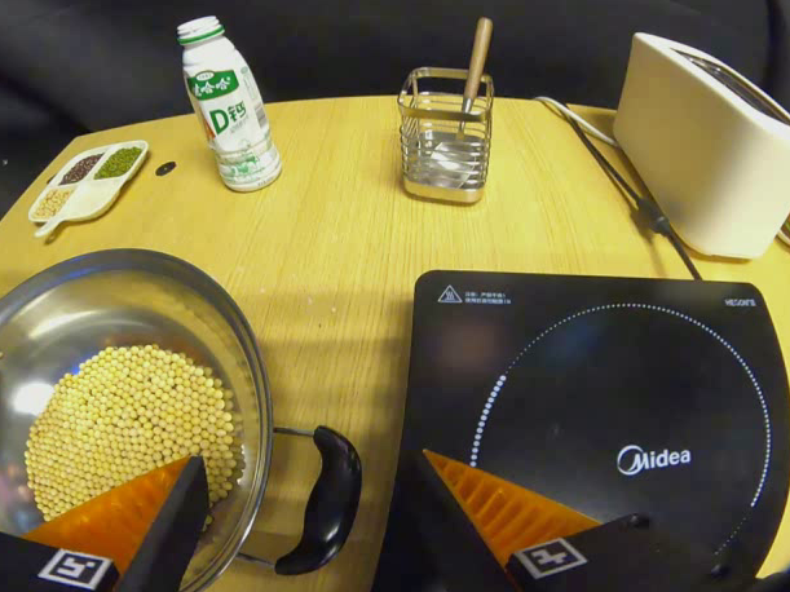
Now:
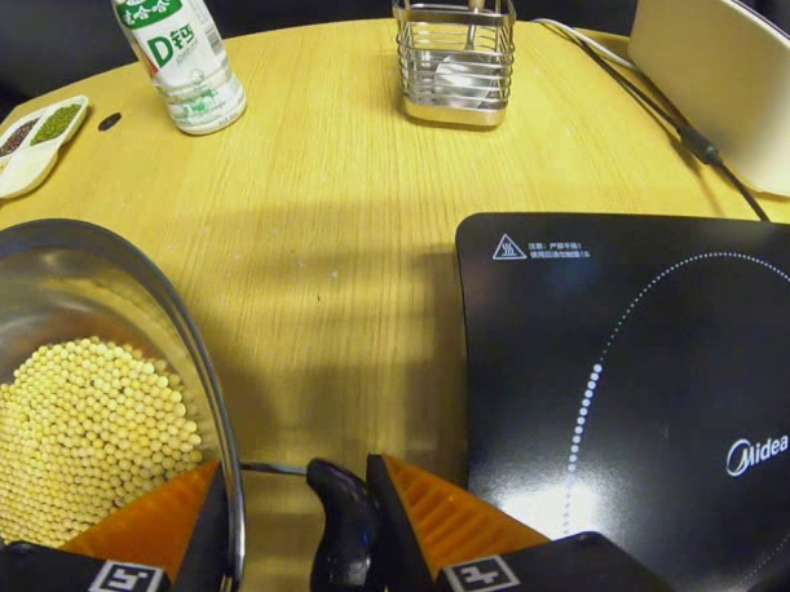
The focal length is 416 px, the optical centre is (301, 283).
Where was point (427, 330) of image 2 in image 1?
[393, 359]
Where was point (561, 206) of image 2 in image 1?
[513, 268]
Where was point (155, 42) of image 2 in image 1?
[215, 113]
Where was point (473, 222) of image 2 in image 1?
[430, 276]
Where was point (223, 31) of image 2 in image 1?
[267, 104]
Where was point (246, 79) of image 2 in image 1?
[283, 146]
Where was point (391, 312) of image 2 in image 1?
[370, 343]
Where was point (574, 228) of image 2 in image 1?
[503, 286]
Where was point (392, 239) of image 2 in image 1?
[379, 290]
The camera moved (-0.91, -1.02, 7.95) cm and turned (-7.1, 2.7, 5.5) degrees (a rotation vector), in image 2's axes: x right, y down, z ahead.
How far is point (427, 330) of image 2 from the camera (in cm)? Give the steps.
Same point in image 1: (393, 359)
Lens distortion: too large to triangulate
Depth by eye ≈ 19.2 cm
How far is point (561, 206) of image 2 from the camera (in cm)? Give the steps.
Same point in image 1: (513, 268)
Lens distortion: too large to triangulate
Depth by eye ≈ 21.0 cm
